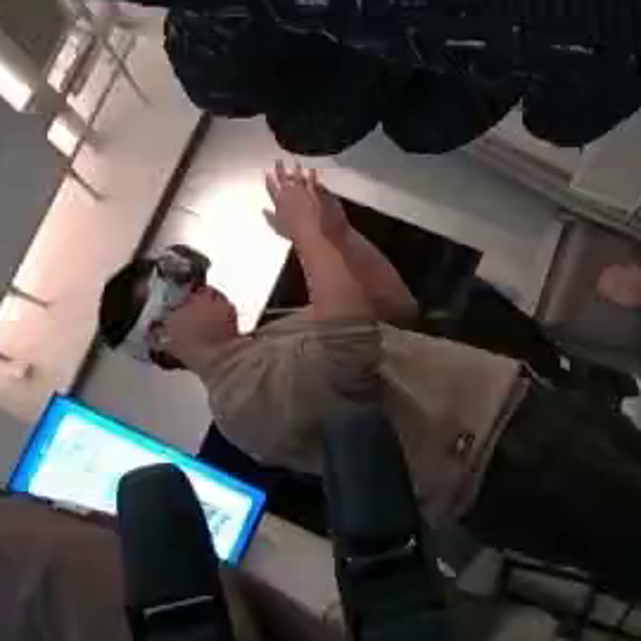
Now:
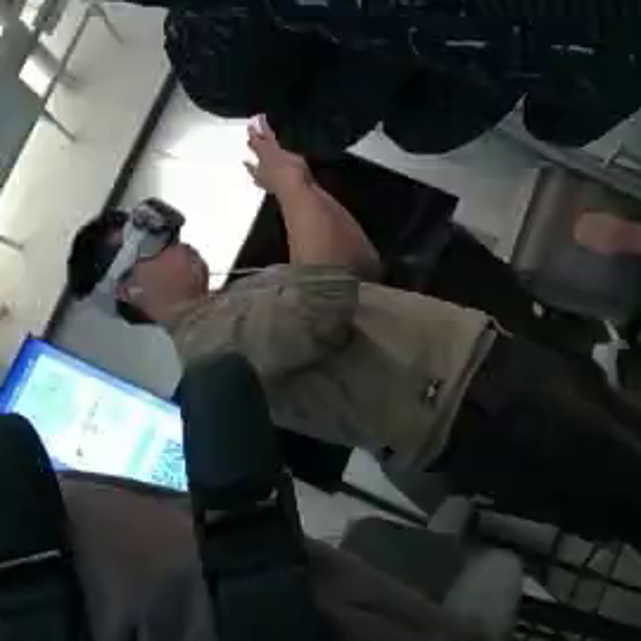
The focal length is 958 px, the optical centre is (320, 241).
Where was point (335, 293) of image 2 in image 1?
[359, 345]
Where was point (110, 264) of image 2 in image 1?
[139, 315]
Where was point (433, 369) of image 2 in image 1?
[463, 419]
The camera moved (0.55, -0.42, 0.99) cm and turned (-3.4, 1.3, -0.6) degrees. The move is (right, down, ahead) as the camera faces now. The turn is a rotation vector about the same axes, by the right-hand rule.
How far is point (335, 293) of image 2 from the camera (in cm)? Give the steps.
Same point in image 1: (359, 345)
Lens distortion: small
Without the rotation = (359, 345) rotated by (3.4, -1.3, 0.6) degrees = (336, 288)
Parallax in y = 288 - 293 = -5 px, too small to triangulate
Depth by eye ≈ 124.7 cm
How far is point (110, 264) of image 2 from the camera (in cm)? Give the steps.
Same point in image 1: (139, 315)
Lens distortion: small
Without the rotation = (139, 315) rotated by (3.4, -1.3, 0.6) degrees = (116, 256)
Parallax in y = 256 - 264 = -8 px, too small to triangulate
Depth by eye ≈ 143.7 cm
